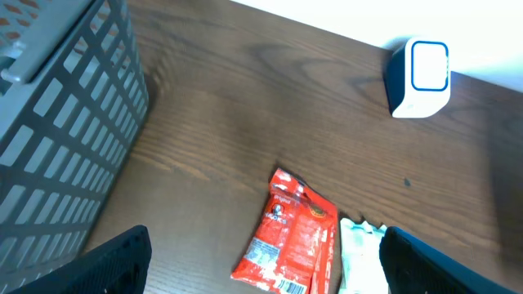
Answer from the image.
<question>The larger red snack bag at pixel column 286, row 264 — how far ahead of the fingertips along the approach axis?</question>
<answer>Approximately 184 millimetres.</answer>
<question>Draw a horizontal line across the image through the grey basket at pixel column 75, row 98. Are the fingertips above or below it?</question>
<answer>Below.</answer>
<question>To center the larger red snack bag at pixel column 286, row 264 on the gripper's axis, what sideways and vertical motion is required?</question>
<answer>32 millimetres to the right; 231 millimetres down.</answer>
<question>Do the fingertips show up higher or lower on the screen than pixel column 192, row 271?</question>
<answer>Higher.</answer>
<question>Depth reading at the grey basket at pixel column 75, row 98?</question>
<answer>Approximately 201 millimetres.</answer>
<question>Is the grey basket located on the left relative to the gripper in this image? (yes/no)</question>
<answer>Yes.</answer>
